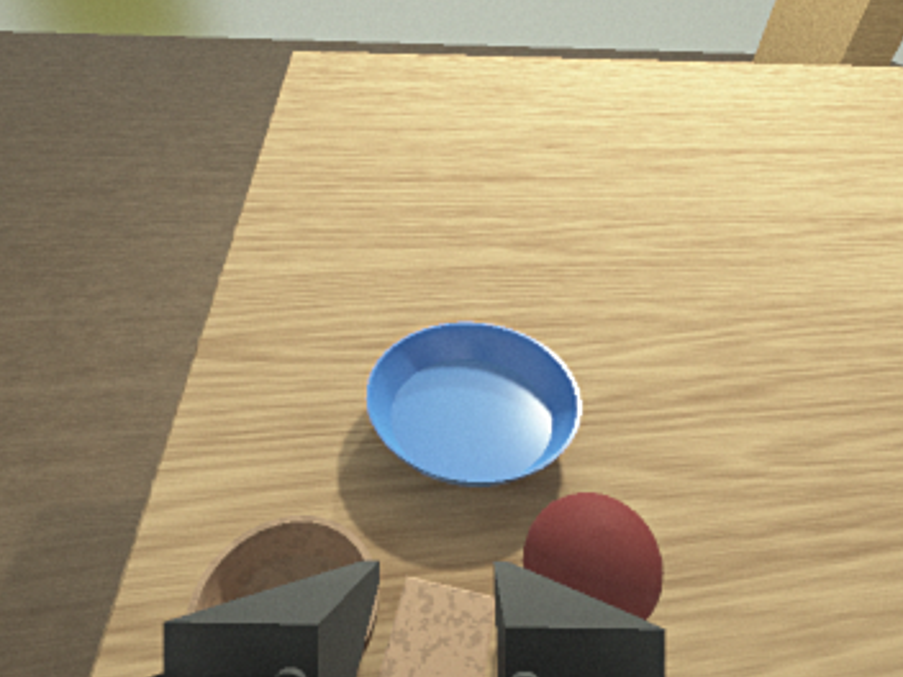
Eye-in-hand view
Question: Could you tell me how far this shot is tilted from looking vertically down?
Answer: About 49 deg.

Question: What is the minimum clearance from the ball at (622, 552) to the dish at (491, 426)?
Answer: About 1.6 cm.

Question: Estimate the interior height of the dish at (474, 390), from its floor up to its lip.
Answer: About 1.5 cm.

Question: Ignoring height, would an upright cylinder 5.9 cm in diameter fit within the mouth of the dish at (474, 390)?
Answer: Yes.

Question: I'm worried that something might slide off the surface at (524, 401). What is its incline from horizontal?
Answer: About 1 deg.

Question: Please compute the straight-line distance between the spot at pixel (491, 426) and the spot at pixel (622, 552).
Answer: About 8.7 cm.

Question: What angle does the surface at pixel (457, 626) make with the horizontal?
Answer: About 0 deg.

